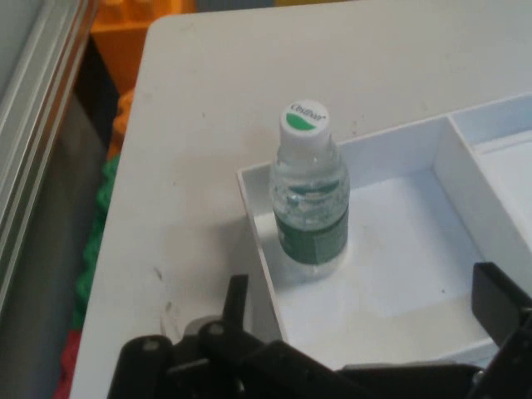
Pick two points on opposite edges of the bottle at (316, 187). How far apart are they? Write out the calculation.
True size ≈ 5.8 cm
Endpoints: (269, 187), (349, 187)
Size in pixels = 349 - 269 = 80 px
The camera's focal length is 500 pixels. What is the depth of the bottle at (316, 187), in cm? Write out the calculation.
Depth = focal length * true size / size in pixels = 500 * 5.8 / 80 = 36.2 cm
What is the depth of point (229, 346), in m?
0.122
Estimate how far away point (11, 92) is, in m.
0.703
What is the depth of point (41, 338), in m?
0.776
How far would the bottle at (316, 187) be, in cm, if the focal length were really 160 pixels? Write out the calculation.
Depth = focal length * true size / size in pixels = 160 * 5.8 / 80 = 11.6 cm
